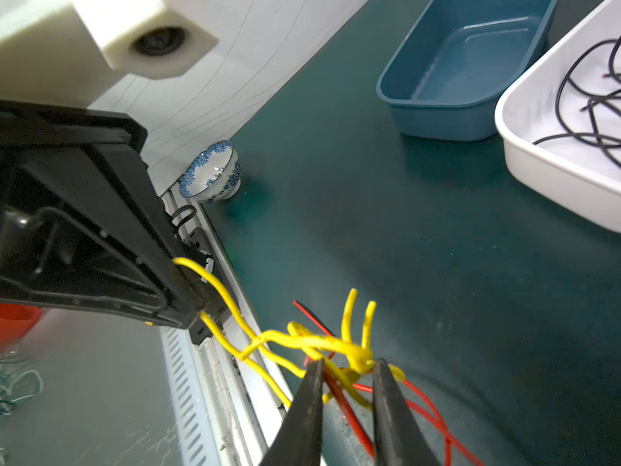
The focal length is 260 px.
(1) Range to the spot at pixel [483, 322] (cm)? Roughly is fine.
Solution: Close to 20 centimetres.
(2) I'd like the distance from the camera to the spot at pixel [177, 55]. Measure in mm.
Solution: Estimated at 107 millimetres.
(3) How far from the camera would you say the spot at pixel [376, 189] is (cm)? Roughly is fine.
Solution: Around 33 centimetres.
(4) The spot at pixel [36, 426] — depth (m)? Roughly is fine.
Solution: That's 0.46 metres.
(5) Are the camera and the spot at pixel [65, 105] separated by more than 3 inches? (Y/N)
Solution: Y
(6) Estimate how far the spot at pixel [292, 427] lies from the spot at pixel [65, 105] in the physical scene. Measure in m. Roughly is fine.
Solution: approx 0.16 metres
